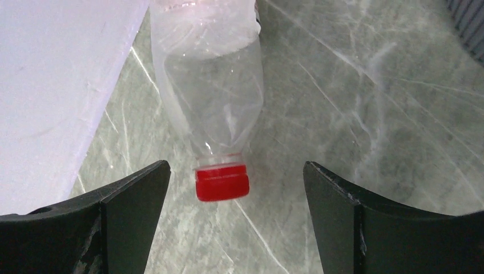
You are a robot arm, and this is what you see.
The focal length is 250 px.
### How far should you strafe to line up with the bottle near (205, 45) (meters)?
Left 0.018 meters.

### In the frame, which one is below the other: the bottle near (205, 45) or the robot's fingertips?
The robot's fingertips.

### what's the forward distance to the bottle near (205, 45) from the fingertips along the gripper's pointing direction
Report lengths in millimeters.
~50 millimeters.

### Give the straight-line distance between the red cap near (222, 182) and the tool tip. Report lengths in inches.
~0.7 inches.

